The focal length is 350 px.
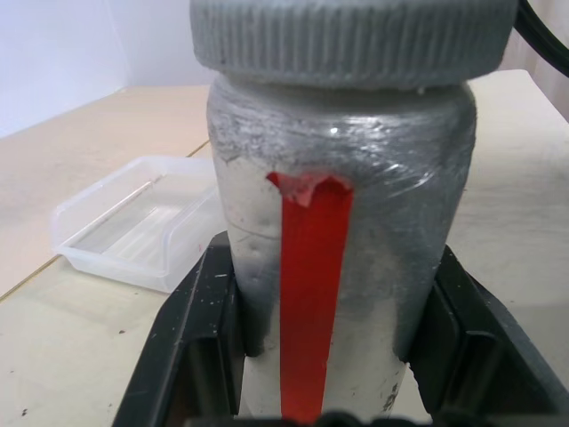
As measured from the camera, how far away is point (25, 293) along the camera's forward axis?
0.771 ft

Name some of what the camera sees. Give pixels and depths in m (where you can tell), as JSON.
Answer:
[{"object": "jar", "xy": [355, 151], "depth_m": 0.053}, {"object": "transparent box", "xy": [133, 222]}]

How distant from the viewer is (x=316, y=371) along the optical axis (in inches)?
2.74

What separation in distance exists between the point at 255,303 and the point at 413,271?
30 mm

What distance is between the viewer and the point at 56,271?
0.25 m

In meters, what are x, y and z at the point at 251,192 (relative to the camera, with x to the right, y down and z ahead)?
(-0.006, -0.004, 0.058)

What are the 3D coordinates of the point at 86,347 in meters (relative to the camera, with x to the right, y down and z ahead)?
(-0.109, 0.073, 0.189)

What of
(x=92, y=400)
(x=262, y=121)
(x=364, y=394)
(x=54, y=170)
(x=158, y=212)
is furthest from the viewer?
(x=54, y=170)

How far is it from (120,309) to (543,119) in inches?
17.84

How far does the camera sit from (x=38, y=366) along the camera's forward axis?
182 millimetres

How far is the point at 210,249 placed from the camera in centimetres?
7.7

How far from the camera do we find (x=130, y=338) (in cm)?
19.1

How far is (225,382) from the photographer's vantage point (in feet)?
0.21

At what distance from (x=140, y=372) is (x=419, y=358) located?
2.19 inches

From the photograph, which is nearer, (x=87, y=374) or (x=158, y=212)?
(x=87, y=374)

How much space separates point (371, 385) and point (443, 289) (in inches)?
1.06

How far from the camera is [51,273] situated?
0.818 ft

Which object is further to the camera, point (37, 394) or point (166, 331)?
point (37, 394)
